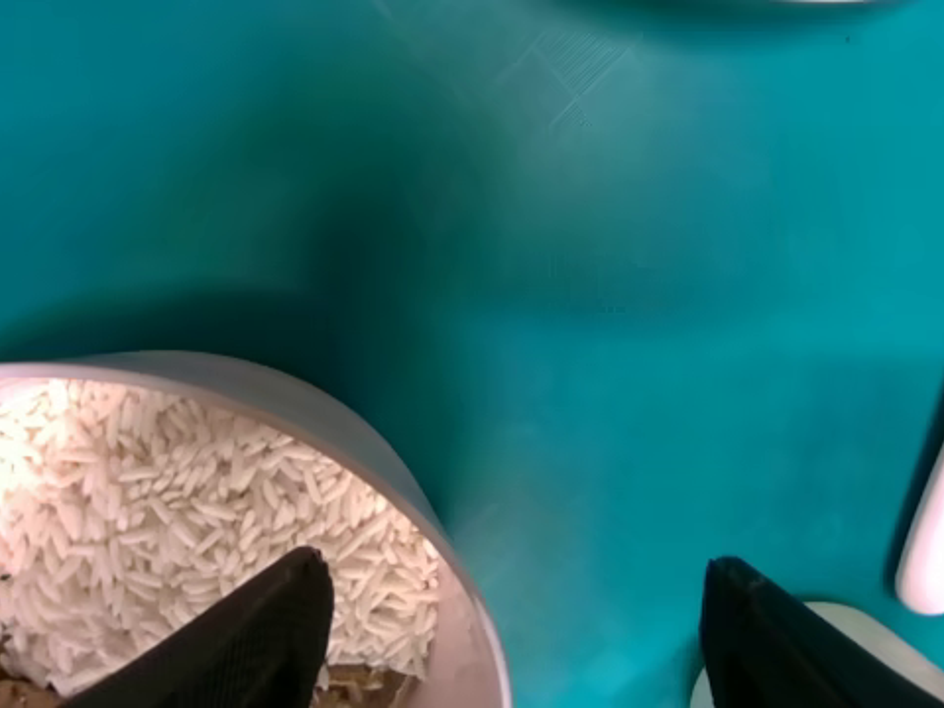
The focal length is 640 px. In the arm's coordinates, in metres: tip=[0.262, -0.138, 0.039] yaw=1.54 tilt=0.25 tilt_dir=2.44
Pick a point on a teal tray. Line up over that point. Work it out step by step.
Teal tray: at (610, 229)
Spot straight below the gripper: (482, 455)
Offset right in the picture ~ 0.027 m
Offset up in the picture ~ 0.049 m
Picture right, in the arm's axes = (cos(yaw), sin(yaw)) = (cos(1.54), sin(1.54)) = (0.031, 1.000)
Picture up, in the arm's axes = (-sin(yaw), cos(yaw)) = (-1.000, 0.031)
Move = offset right * picture right + offset up * picture up = 0.027 * (0.031, 1.000) + 0.049 * (-1.000, 0.031) = (-0.048, 0.029) m
Target = tip + move = (0.262, -0.138) + (-0.048, 0.029) = (0.214, -0.109) m
Length of the move = sqrt((-0.048)**2 + 0.029**2) = 0.056 m
Already lined up (within 0.02 m)? 0.056 >= 0.02, so no
